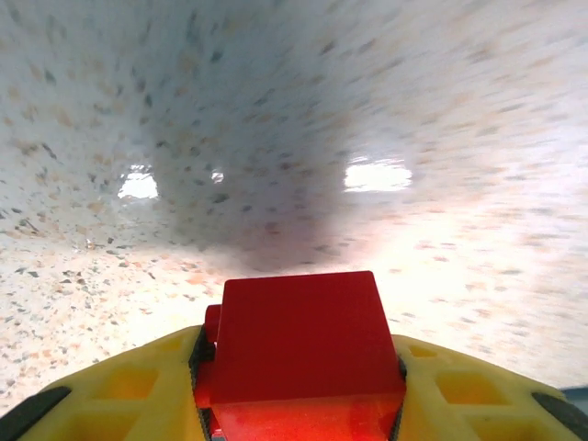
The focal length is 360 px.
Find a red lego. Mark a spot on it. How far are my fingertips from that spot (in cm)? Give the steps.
Where the fingertips would meet: at (298, 351), depth ~ 9.3 cm
Red lego: at (305, 367), depth ~ 7.4 cm
Forward = object depth - fingertip depth = 7.4 - 9.3 = -1.9 cm
Right of the fingertips ~ 0.1 cm
Down from the fingertips ~ -0.4 cm
Total distance = sqrt(forward**2 + right**2 + down**2) = sqrt((-1.9)**2 + 0.1**2 + (-0.4)**2) = 1.9 cm
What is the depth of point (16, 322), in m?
0.118
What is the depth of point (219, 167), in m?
0.097
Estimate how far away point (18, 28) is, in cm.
7.3
